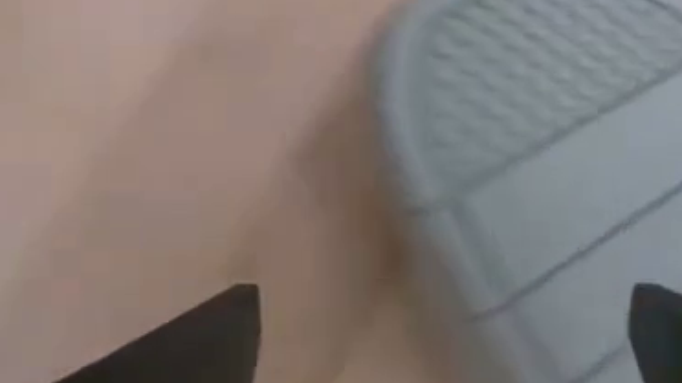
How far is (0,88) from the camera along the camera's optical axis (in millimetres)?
178

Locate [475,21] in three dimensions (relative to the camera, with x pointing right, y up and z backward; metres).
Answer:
(0.029, 0.036, -0.124)

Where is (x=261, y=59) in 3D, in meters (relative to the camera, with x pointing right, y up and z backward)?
(-0.024, 0.041, -0.190)

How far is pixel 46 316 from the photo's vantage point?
174 mm

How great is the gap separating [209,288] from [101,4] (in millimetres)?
91

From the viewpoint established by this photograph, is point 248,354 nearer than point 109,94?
Yes

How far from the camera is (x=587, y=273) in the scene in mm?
127

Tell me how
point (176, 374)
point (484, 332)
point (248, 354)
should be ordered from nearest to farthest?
point (176, 374)
point (248, 354)
point (484, 332)

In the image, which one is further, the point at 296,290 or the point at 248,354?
the point at 296,290

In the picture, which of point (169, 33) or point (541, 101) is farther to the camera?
point (169, 33)

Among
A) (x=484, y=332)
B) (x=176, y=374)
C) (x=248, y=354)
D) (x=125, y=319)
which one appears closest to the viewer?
(x=176, y=374)

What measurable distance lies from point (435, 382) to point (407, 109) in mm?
108

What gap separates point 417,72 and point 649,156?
0.194 feet

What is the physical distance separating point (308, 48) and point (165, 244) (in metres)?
0.07

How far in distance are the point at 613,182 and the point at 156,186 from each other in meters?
0.13

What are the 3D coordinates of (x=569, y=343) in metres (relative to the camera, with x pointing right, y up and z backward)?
(0.051, -0.034, -0.126)

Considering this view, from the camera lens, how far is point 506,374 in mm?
124

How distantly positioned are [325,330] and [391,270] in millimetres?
28

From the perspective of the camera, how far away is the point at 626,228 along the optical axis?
5.07 inches

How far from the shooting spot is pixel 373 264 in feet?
0.62

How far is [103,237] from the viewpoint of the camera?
0.18 meters

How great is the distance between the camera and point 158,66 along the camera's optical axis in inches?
7.29

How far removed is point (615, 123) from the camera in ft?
0.42
